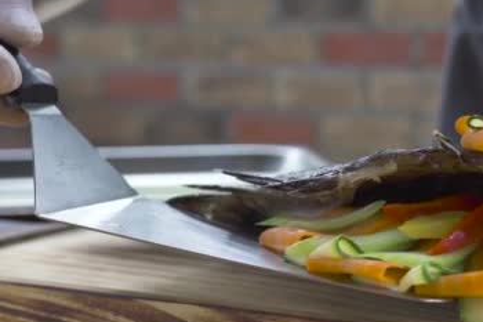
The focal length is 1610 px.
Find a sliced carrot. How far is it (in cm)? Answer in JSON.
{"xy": [359, 268], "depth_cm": 77.0}
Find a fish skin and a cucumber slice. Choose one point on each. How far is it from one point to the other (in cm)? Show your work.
Fish skin: pixel (434, 184), depth ≈ 84.9 cm
Cucumber slice: pixel (327, 221), depth ≈ 84.9 cm
Offset across the image ≈ 5.9 cm
Depth offset = 84.9 - 84.9 = 0.0 cm
Distance = √(offset across the image² + depth offset²) = √(5.9² + 0.0²) = 5.9 cm
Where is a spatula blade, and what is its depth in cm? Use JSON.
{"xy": [195, 238], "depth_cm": 84.2}
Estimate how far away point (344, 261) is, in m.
0.776
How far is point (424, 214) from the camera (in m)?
0.835
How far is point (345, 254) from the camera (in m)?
0.777
